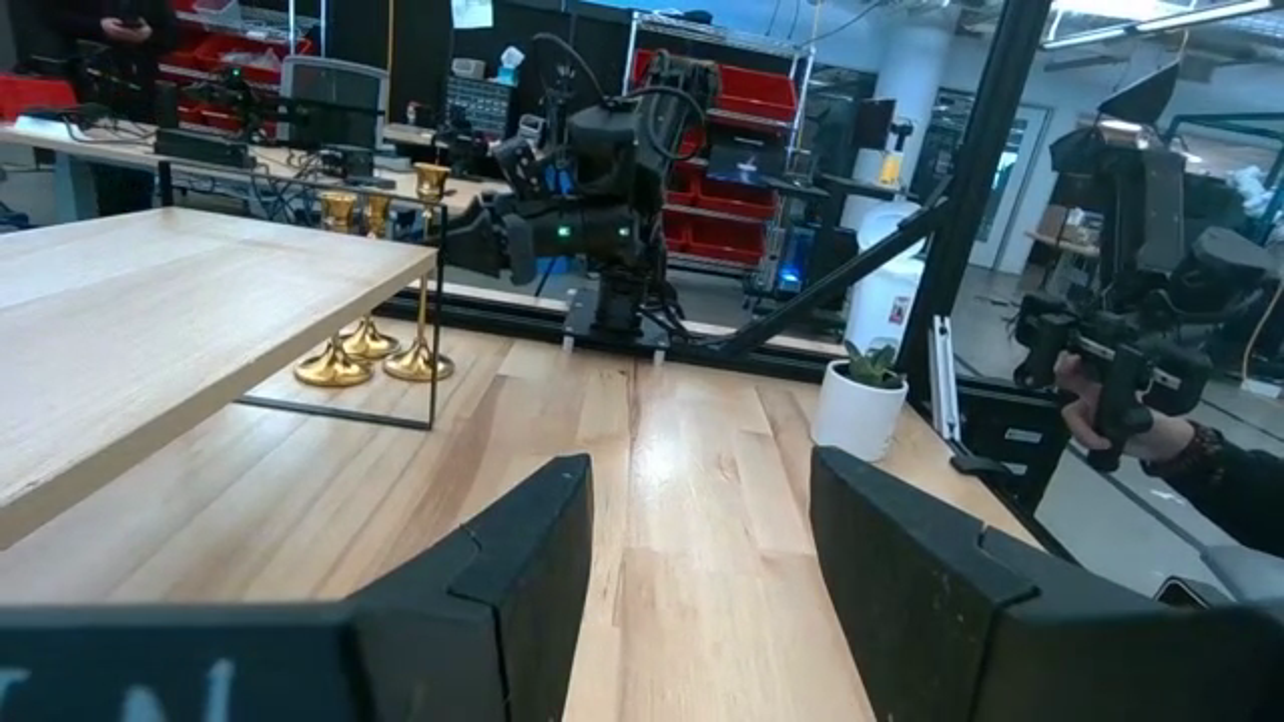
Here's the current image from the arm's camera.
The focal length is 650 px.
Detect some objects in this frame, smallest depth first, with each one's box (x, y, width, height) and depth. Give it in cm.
gold candlestick: [293, 191, 80, 196]; 58.1 cm
potted plant: [813, 341, 94, 122]; 59.0 cm
gold candlestick: [341, 195, 60, 166]; 64.1 cm
red plastic bin: [201, 106, 40, 26]; 240.1 cm
computer monitor: [277, 54, 112, 94]; 286.9 cm
red plastic bin: [195, 34, 116, 50]; 358.0 cm
computer monitor: [853, 98, 44, 52]; 437.8 cm
computer monitor: [706, 136, 78, 51]; 453.1 cm
red plastic bin: [694, 178, 82, 43]; 461.4 cm
red plastic bin: [686, 217, 78, 48]; 473.6 cm

